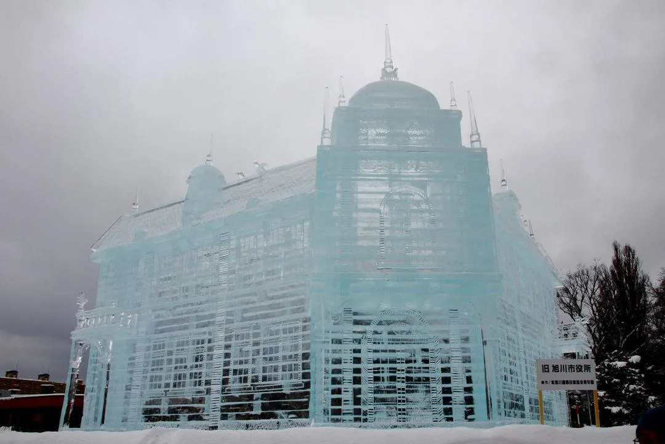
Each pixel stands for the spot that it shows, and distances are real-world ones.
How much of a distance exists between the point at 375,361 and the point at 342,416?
6.47 feet

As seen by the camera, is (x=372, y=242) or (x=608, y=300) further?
(x=608, y=300)

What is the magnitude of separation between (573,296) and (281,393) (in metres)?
30.7

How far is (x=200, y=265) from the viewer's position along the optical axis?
26.1 metres

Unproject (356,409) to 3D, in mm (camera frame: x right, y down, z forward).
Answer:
(750, 5760, 18391)

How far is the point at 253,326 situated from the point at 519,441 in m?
13.9

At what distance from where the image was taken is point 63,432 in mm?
13211

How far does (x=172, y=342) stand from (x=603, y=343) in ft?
92.0

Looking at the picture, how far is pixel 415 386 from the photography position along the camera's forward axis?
18734 mm

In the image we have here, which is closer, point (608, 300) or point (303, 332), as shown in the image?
point (303, 332)

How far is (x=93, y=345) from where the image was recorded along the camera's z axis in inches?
1133

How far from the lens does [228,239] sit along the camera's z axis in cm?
2514

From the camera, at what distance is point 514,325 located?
79.0 feet

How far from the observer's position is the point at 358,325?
19.2 meters

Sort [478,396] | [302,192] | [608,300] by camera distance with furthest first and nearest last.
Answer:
[608,300]
[302,192]
[478,396]

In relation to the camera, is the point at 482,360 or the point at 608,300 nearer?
the point at 482,360

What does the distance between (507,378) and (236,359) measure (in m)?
10.1

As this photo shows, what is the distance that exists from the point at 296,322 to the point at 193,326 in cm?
574

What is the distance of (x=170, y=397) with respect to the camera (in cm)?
2467

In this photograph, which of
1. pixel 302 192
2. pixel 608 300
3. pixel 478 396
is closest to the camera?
pixel 478 396

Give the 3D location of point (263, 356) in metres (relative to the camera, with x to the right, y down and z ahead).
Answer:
(-2.58, 4.99, 22.22)

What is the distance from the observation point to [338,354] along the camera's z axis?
18828 mm

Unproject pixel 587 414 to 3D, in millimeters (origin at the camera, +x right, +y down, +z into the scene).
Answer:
(16908, 12707, 39531)
